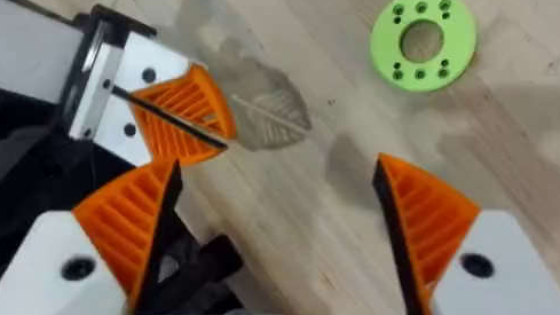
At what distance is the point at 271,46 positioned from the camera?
0.445 metres

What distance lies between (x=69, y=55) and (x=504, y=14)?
35.3 centimetres

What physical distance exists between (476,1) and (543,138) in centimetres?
13.1

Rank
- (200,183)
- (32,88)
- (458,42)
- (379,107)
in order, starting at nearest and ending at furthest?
(32,88) → (458,42) → (379,107) → (200,183)

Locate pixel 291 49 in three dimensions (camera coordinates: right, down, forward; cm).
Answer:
(1.2, -11.2, 43.7)

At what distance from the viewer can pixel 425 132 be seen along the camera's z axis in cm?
40.1

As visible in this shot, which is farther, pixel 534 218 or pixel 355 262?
pixel 355 262

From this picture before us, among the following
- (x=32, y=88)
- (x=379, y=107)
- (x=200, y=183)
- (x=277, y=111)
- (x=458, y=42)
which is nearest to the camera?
(x=32, y=88)

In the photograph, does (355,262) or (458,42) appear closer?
(458,42)

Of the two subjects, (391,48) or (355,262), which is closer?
(391,48)

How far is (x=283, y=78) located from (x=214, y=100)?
170 mm

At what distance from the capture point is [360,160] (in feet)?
1.406

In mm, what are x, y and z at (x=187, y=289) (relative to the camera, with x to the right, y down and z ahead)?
(-99, 141, 444)

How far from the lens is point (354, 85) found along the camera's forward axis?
419mm

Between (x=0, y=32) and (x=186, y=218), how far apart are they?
1.016ft

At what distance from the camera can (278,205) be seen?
0.471 metres

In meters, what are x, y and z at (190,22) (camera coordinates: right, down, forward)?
(-0.102, -0.154, 0.476)

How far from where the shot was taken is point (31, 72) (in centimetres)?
28.3

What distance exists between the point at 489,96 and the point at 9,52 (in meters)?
0.378

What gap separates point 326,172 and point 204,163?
0.151 meters

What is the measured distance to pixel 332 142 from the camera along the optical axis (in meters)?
0.436

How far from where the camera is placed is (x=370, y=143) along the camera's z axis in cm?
42.3

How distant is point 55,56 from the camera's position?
29.1 centimetres
